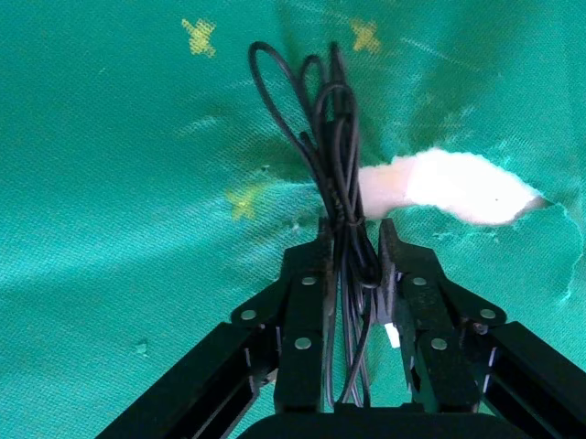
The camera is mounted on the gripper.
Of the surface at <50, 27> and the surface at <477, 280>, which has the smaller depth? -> Between the surface at <50, 27> and the surface at <477, 280>, the one more in the foreground is the surface at <50, 27>.
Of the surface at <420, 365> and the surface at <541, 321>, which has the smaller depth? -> Between the surface at <420, 365> and the surface at <541, 321>, the one more in the foreground is the surface at <420, 365>.
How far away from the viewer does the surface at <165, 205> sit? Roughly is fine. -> The picture puts the surface at <165, 205> at a depth of 16 centimeters.
